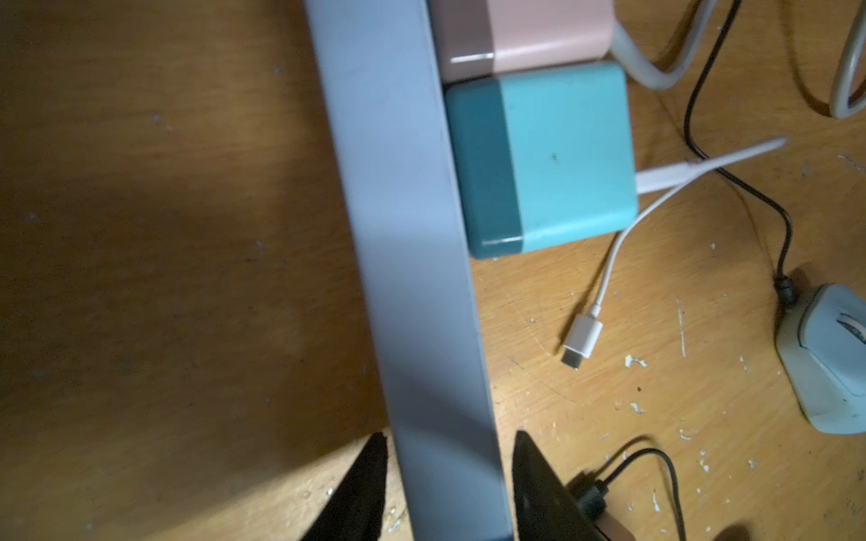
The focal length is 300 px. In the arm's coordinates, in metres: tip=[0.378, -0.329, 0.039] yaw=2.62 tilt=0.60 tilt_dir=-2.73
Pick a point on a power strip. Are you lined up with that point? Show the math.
Power strip: pixel (422, 234)
Going straight down, the gripper lands at: (444, 445)
Error right in the picture: about -0.015 m
Error up in the picture: about 0.058 m
Picture right, in the arm's axes = (cos(yaw), sin(yaw)) = (cos(2.62), sin(2.62)) = (-0.867, 0.498)
Picture up, in the arm's axes = (-sin(yaw), cos(yaw)) = (-0.498, -0.867)
Move = error right * picture right + error up * picture up = -0.015 * (-0.867, 0.498) + 0.058 * (-0.498, -0.867) = (-0.016, -0.058) m
Target = tip + move = (0.378, -0.329) + (-0.016, -0.058) = (0.362, -0.387) m
Distance to move = sqrt((-0.016)^2 + (-0.058)^2) = 0.060 m
Lined up (within 0.02 m)? 0.060 >= 0.02, so no
